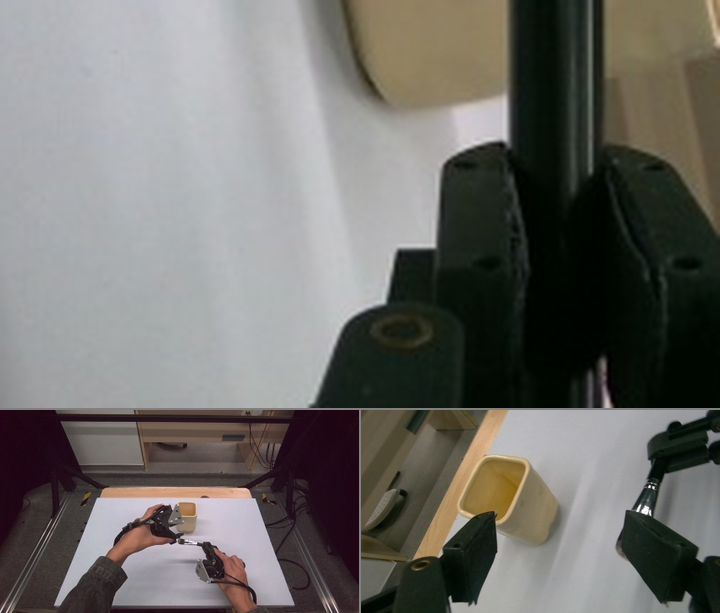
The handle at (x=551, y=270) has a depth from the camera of 81 millimeters.
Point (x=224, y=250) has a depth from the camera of 184 millimeters.
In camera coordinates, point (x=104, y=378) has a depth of 153 millimeters.
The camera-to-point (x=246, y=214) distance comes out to 192 millimeters.
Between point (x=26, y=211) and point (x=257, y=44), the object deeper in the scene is point (x=257, y=44).
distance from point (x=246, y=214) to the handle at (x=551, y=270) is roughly 121 millimeters
